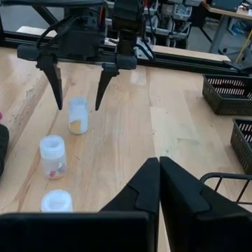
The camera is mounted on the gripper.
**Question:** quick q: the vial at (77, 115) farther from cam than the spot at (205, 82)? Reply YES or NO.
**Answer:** NO.

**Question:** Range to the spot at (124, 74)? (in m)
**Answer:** 0.613 m.

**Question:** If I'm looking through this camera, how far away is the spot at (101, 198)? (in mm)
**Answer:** 320 mm.

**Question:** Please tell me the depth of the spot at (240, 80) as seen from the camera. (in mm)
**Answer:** 580 mm.

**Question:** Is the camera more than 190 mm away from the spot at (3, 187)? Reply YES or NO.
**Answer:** YES.

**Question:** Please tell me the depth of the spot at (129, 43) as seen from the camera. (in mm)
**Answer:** 639 mm.

